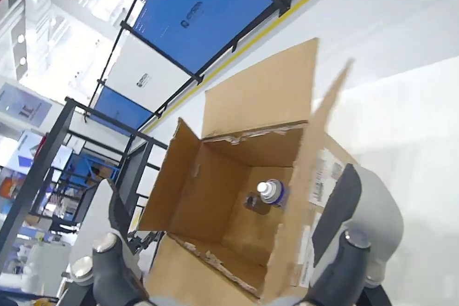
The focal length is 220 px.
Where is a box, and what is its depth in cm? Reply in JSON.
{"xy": [261, 130], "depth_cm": 38.2}
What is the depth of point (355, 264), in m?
0.065
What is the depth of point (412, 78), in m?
0.362
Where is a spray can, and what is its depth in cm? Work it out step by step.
Position in the image: (271, 191)
Endpoints: (269, 204), (274, 179)
Size in pixels = sqrt((274 - 269)^2 + (204 - 179)^2) = 25 px
Physical size ≈ 4.9 cm
Depth = focal length * physical size / size in pixels = 220 * 4.9 / 25 = 43.1 cm
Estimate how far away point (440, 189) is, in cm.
27.9
